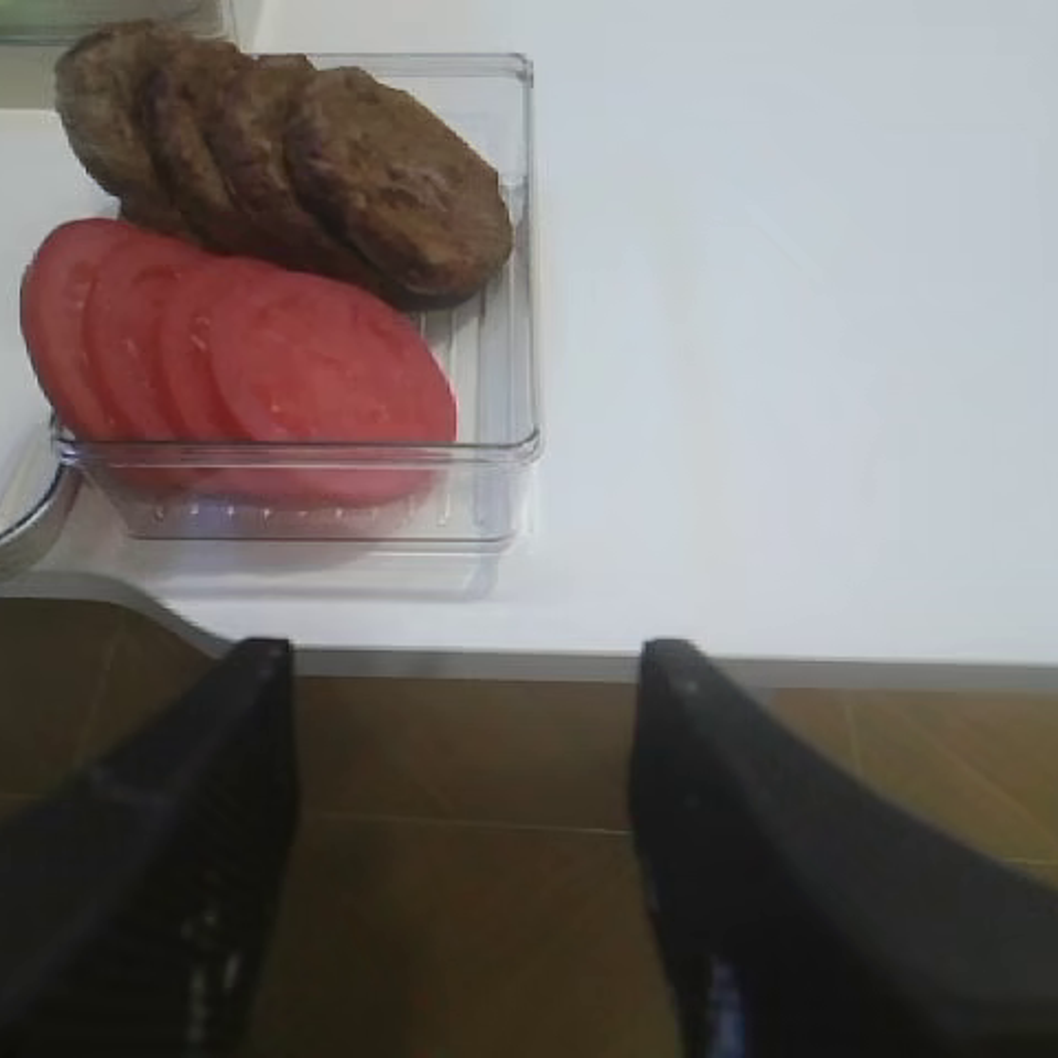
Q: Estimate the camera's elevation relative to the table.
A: It's 26.9 cm up.
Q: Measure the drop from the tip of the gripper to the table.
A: The tips are 15.6 cm up.
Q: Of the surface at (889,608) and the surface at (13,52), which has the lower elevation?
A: The surface at (889,608) is lower.
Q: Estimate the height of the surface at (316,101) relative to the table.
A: Its height is 6.6 cm.
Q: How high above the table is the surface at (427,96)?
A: It's 3.8 cm up.
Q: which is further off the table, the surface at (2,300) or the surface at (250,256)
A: It's the surface at (250,256).
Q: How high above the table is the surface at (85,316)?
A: It's 6.0 cm up.
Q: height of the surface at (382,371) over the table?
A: It's 2.3 cm up.
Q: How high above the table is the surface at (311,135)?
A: Its height is 6.4 cm.
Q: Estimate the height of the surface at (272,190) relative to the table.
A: Its height is 5.7 cm.
